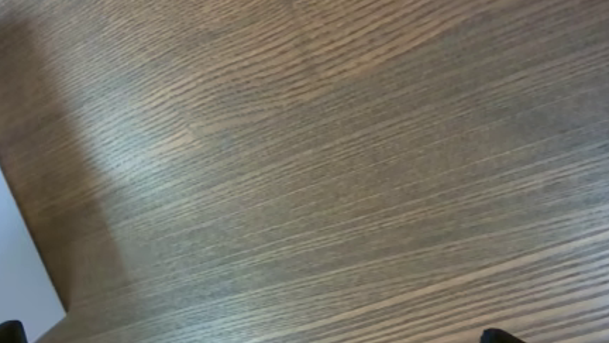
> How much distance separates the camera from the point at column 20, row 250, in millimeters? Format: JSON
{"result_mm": 254}
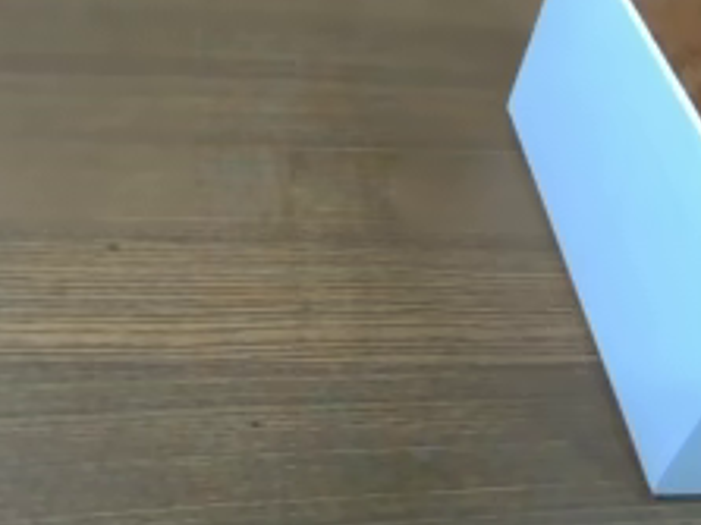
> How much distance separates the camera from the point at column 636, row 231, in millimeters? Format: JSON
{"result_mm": 314}
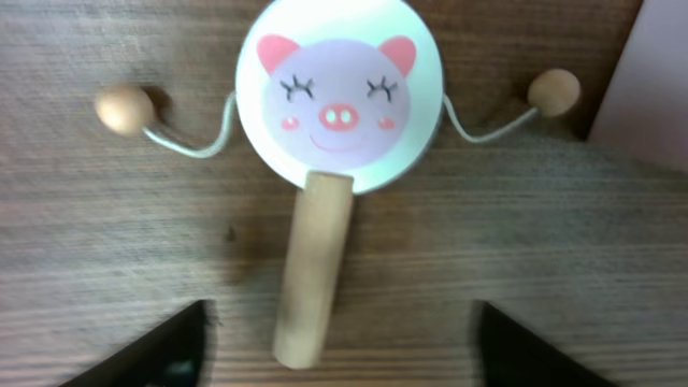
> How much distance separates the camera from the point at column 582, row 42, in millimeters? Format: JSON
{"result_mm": 96}
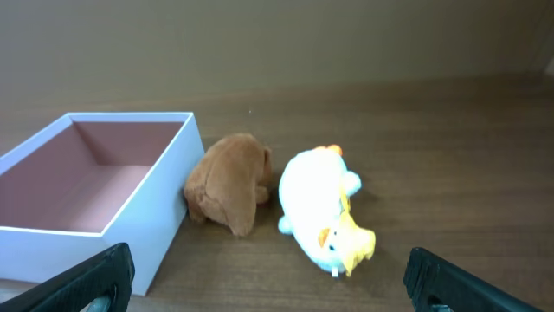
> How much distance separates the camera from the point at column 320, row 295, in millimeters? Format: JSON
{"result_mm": 250}
